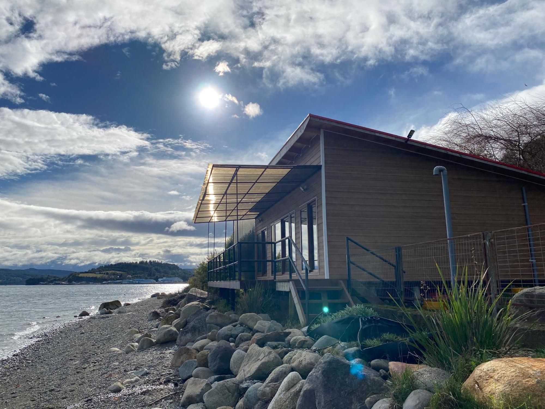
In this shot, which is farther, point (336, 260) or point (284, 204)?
point (284, 204)

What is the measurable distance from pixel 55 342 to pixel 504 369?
19.6 metres

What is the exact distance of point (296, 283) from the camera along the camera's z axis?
32.5ft

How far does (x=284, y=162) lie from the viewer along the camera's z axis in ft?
46.4

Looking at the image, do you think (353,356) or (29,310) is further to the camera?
(29,310)

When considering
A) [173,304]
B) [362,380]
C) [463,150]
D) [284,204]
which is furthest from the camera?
[173,304]

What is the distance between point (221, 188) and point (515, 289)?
312 inches

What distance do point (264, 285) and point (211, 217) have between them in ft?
27.1

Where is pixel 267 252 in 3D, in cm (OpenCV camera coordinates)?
(-22, 197, 1747)

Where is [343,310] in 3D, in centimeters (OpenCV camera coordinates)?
(123, 183, 736)

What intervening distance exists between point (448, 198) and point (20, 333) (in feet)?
81.7

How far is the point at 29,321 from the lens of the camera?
102 feet

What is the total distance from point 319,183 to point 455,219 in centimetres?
387

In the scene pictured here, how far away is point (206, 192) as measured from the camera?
13.0m

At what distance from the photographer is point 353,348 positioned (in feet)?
17.1

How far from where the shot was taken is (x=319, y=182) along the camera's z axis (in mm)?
11117

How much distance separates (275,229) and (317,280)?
21.3ft

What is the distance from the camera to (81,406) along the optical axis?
7.86 meters

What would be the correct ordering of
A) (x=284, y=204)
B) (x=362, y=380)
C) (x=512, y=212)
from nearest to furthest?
1. (x=362, y=380)
2. (x=512, y=212)
3. (x=284, y=204)

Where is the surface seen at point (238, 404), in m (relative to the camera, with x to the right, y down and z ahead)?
(-0.47, 2.79, 5.95)

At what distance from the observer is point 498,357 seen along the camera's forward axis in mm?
3830

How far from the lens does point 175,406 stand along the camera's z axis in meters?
6.96
